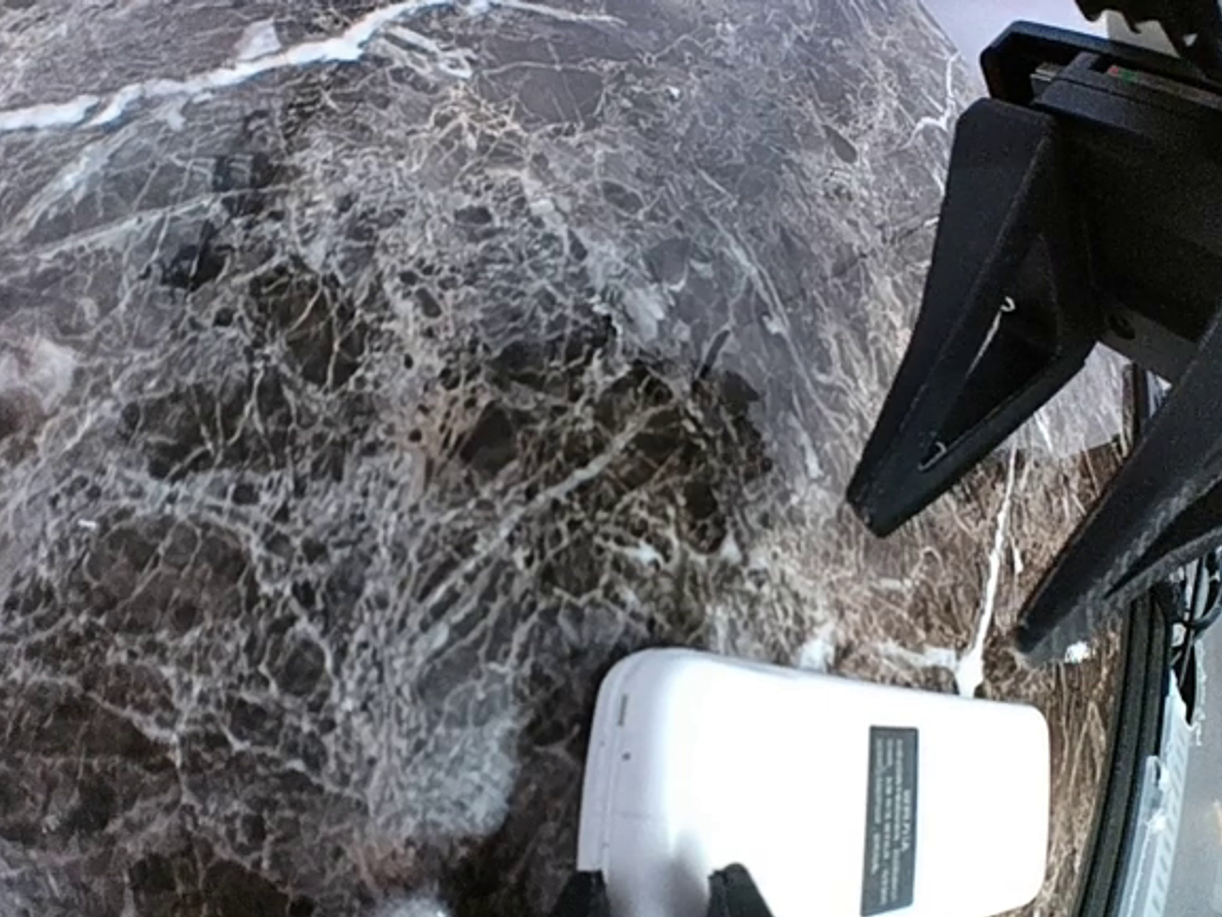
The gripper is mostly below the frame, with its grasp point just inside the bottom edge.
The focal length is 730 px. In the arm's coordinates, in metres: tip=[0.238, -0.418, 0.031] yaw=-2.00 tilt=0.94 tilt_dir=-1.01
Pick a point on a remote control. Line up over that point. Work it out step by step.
Remote control: pixel (746, 795)
Going straight down, the gripper lands at: (660, 896)
Offset right in the picture ≈ 0.016 m
Offset up in the picture ≈ 0.014 m
Picture right, in the arm's axes = (cos(yaw), sin(yaw)) = (cos(-2.00), sin(-2.00)) = (-0.416, -0.909)
Picture up, in the arm's axes = (-sin(yaw), cos(yaw)) = (0.909, -0.416)
Move = offset right × picture right + offset up × picture up = 0.016 × (-0.416, -0.909) + 0.014 × (0.909, -0.416) = (0.006, -0.020) m
Target = tip + move = (0.238, -0.418) + (0.006, -0.020) = (0.244, -0.438) m
Length of the move = √(0.006² + (-0.020)²) = 0.021 m
Lined up to begin with (within 0.02 m)? 0.021 ≥ 0.02, so no
